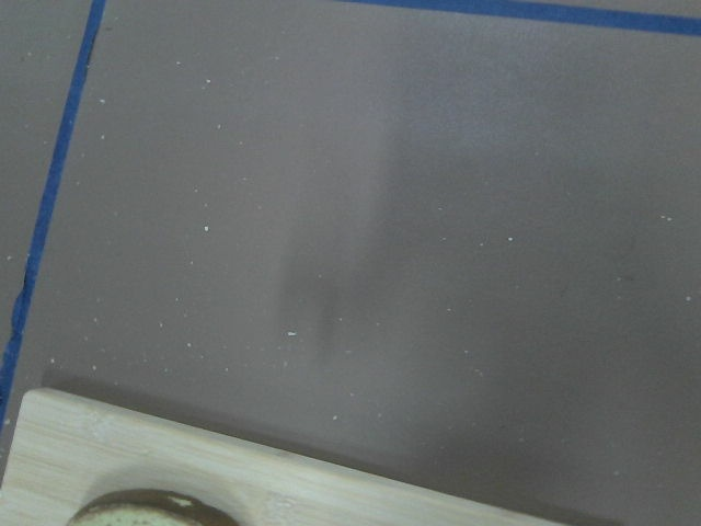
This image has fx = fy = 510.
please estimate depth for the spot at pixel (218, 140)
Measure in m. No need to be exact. About 0.31 metres
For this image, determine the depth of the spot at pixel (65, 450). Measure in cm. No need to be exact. About 29 centimetres
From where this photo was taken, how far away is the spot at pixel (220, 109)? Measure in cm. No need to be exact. About 31 centimetres
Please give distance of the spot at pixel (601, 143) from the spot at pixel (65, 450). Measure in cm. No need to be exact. About 34 centimetres
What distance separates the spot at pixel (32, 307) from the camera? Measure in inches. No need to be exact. About 12 inches
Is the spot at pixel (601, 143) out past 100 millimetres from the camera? Yep
